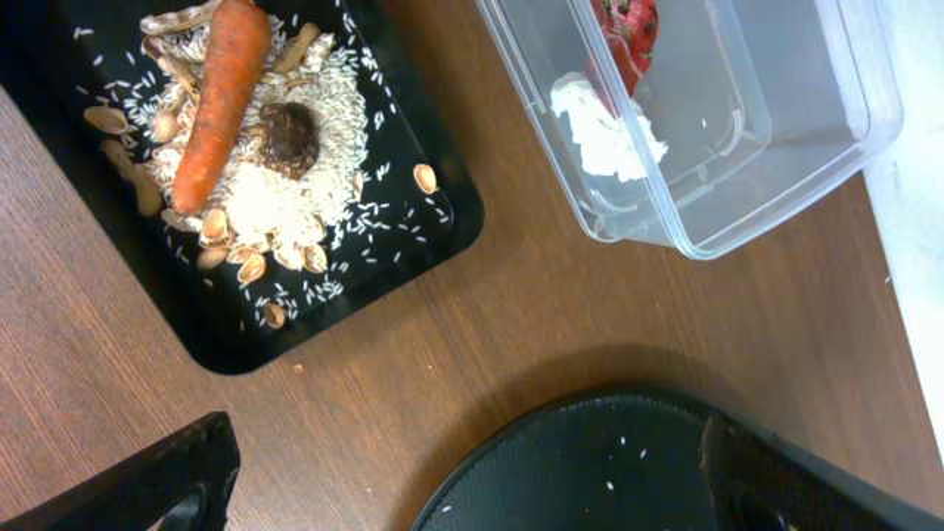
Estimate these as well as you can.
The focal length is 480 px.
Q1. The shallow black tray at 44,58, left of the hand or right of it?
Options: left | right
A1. left

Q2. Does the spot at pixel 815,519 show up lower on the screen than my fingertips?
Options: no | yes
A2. yes

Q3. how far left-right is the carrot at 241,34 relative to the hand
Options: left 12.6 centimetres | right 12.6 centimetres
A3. left 12.6 centimetres

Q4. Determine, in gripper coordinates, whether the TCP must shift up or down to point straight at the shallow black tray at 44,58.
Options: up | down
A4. up

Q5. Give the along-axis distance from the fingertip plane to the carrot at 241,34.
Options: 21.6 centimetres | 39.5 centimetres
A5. 21.6 centimetres

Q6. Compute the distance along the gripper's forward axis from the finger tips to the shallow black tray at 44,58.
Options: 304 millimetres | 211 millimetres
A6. 211 millimetres

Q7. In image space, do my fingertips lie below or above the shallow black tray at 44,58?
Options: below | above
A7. below

